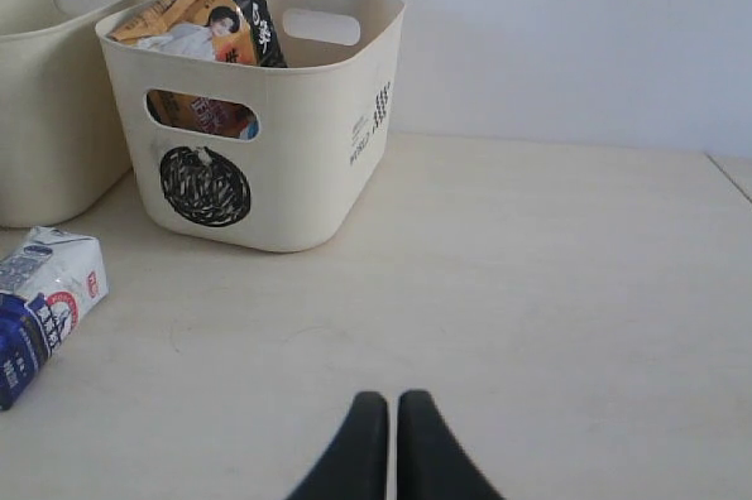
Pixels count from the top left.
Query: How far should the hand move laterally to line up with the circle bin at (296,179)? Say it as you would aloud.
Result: Left seven centimetres.
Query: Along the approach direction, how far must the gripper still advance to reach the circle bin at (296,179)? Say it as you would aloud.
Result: Thirty-two centimetres.
